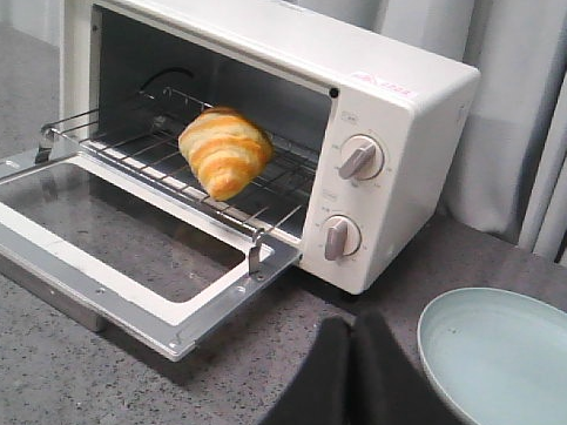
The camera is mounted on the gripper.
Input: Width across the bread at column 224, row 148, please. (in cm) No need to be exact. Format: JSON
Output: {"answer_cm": 7}
